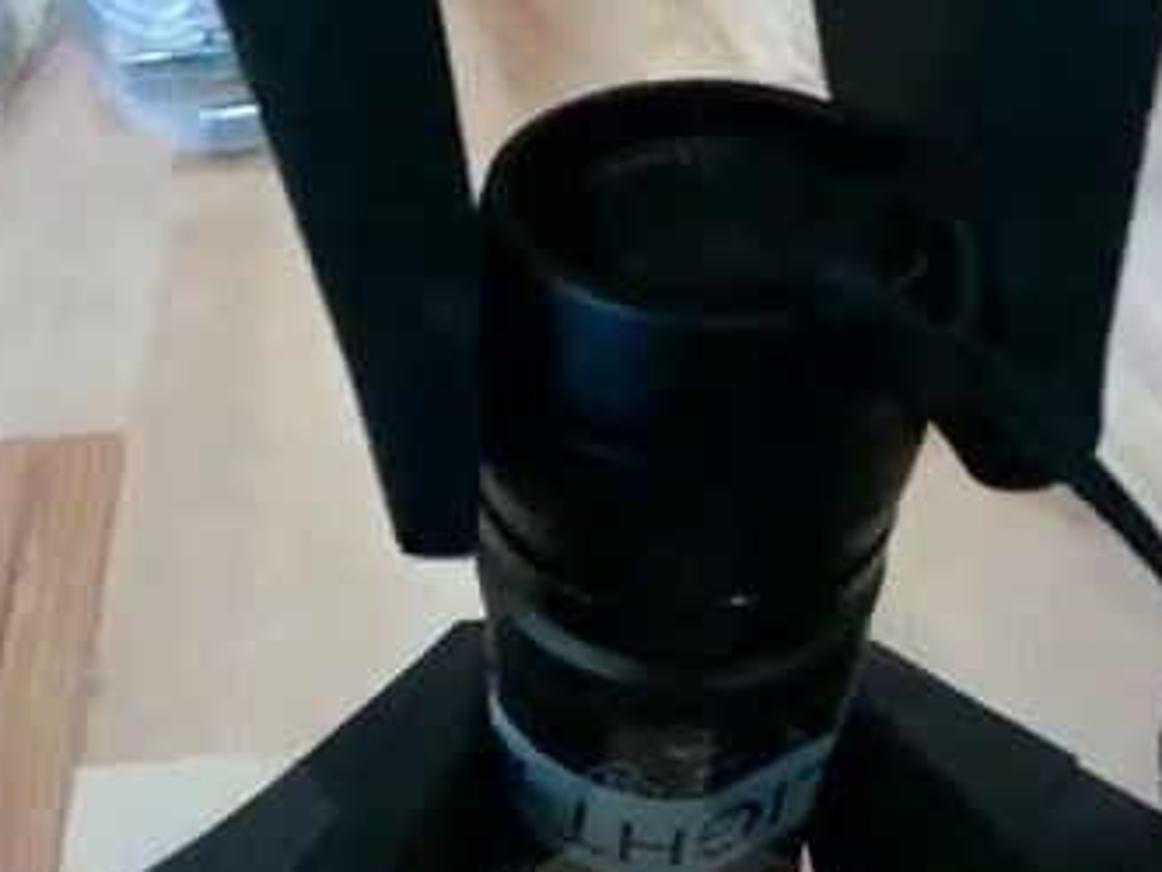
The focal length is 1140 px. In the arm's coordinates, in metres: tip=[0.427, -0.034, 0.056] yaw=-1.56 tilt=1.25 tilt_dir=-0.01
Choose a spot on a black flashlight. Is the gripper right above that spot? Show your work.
Black flashlight: pixel (694, 495)
Where the gripper would land: (649, 665)
Offset right in the image ≈ -0.004 m
Offset up in the image ≈ -0.026 m, after correcting for the viewing angle (in raw pixels, the point is above the landing spot)
Image right, in the arm's axes = (cos(yaw), sin(yaw)) = (cos(-1.56), sin(-1.56)) = (0.011, -1.000)
Image up, in the arm's axes = (-sin(yaw), cos(yaw)) = (1.000, 0.011)
Move = offset right × image right + offset up × image up = -0.004 × (0.011, -1.000) + (-0.026) × (1.000, 0.011) = (-0.026, 0.004) m
Goal = tip + move = (0.427, -0.034) + (-0.026, 0.004) = (0.401, -0.030) m
Length of the move = √((-0.026)² + 0.004²) = 0.026 m
Lined up (within 0.02 m)? 0.026 ≥ 0.02, so no
